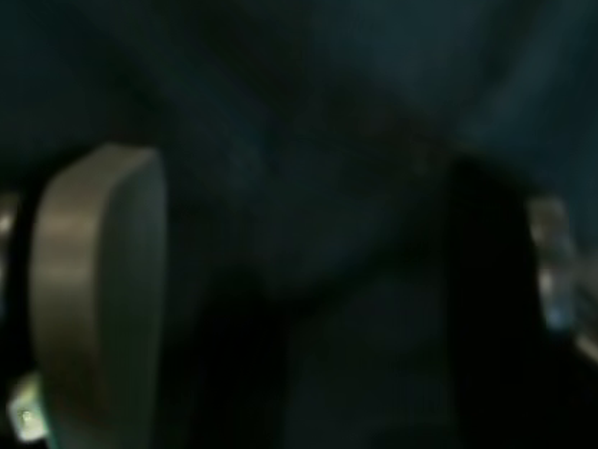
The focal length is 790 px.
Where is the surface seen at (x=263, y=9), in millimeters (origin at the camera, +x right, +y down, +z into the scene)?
(-6, -39, 146)

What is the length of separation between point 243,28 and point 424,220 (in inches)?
1.90

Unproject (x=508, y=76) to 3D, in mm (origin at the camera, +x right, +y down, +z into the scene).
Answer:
(38, -27, 147)

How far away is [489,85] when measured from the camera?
147mm

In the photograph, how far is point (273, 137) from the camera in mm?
146

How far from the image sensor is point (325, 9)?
0.478 ft

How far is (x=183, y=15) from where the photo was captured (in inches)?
5.79

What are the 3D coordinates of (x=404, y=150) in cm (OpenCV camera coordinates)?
(1.9, -1.3, 14.6)

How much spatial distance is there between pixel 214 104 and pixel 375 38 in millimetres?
32

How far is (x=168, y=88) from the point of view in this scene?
0.15 m

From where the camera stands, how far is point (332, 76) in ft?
0.48

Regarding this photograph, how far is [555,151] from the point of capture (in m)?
0.15

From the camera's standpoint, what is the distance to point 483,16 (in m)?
0.15

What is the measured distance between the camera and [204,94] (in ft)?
0.48
